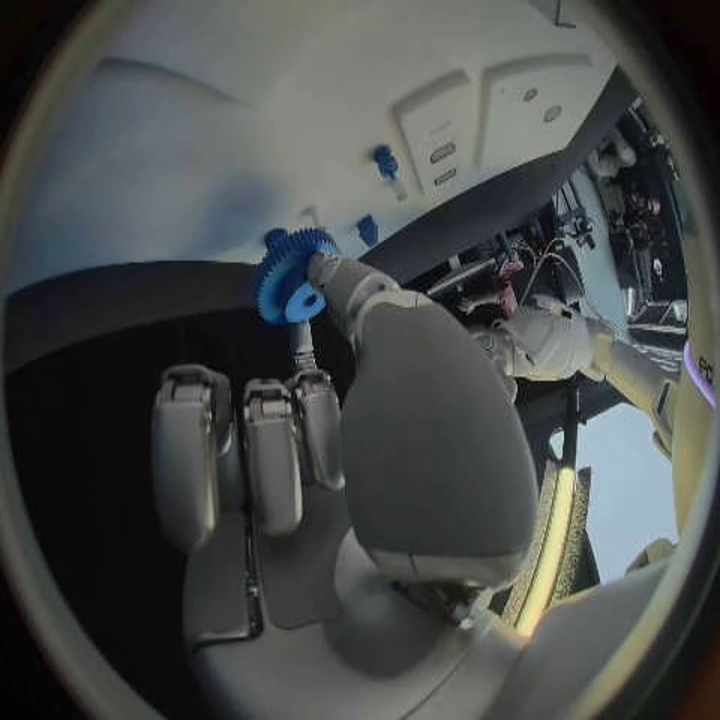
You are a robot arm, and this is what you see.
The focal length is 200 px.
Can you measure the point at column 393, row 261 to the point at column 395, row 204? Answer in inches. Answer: 8.3
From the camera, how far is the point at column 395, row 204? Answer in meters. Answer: 0.194
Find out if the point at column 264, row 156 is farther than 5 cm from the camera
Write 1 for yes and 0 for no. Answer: 1
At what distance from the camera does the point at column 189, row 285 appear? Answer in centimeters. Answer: 16.1
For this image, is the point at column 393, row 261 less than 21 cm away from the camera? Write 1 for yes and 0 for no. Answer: 0
